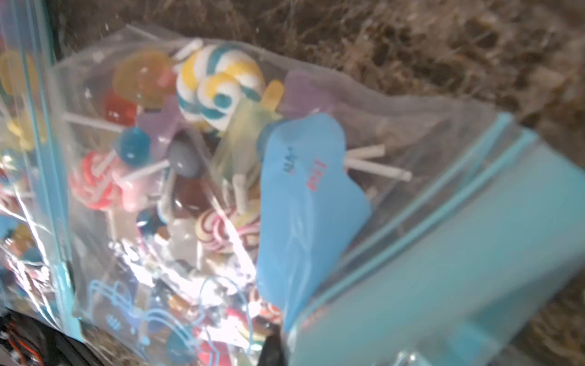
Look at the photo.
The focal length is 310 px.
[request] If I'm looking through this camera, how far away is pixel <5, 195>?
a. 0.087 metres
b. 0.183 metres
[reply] b
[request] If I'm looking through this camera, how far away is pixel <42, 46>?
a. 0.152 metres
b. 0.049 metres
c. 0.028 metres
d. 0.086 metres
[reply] a
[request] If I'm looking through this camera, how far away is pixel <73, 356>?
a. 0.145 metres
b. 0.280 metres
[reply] b
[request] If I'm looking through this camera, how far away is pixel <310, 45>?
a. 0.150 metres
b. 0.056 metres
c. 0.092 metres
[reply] c
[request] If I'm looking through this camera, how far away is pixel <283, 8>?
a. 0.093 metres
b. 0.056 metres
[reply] a
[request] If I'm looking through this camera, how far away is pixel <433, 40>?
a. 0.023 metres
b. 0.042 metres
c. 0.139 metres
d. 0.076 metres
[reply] d
